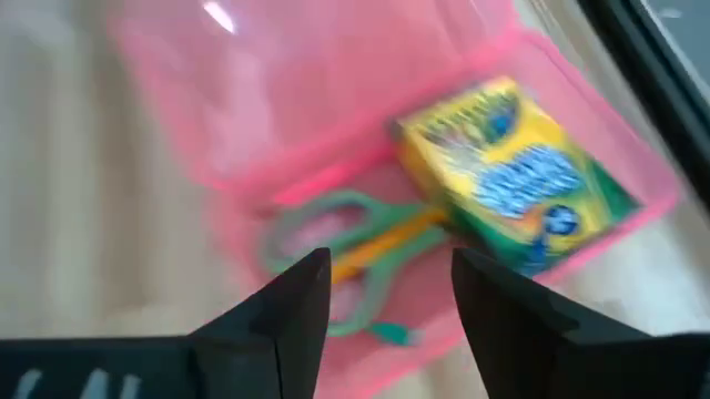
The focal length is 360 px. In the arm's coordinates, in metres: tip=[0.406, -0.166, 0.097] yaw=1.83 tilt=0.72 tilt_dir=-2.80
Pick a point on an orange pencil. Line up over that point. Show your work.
Orange pencil: pixel (387, 241)
Where the gripper would land: (393, 292)
Gap right in the image ≈ -0.002 m
Gap up in the image ≈ 0.027 m
Image right, in the arm's axes = (cos(yaw), sin(yaw)) = (cos(1.83), sin(1.83)) = (-0.256, 0.967)
Image up, in the arm's axes = (-sin(yaw), cos(yaw)) = (-0.967, -0.256)
Move = gap right * image right + gap up * image up = -0.002 * (-0.256, 0.967) + 0.027 * (-0.967, -0.256) = (-0.026, -0.009) m
New position = tip + move = (0.406, -0.166) + (-0.026, -0.009) = (0.380, -0.175) m
Distance to move = sqrt((-0.026)^2 + (-0.009)^2) = 0.028 m
Lined up to begin with (within 0.02 m)? 0.028 >= 0.02, so no
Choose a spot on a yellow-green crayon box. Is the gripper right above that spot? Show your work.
Yellow-green crayon box: pixel (516, 190)
Where the gripper would land: (393, 292)
Gap right in the image ≈ 0.059 m
Gap up in the image ≈ 0.043 m
Image right, in the arm's axes = (cos(yaw), sin(yaw)) = (cos(1.83), sin(1.83)) = (-0.256, 0.967)
Image up, in the arm's axes = (-sin(yaw), cos(yaw)) = (-0.967, -0.256)
Move = gap right * image right + gap up * image up = 0.059 * (-0.256, 0.967) + 0.043 * (-0.967, -0.256) = (-0.057, 0.046) m
New position = tip + move = (0.406, -0.166) + (-0.057, 0.046) = (0.349, -0.120) m
Distance to move = sqrt((-0.057)^2 + 0.046^2) = 0.073 m
Lined up (within 0.02 m)? 0.073 >= 0.02, so no
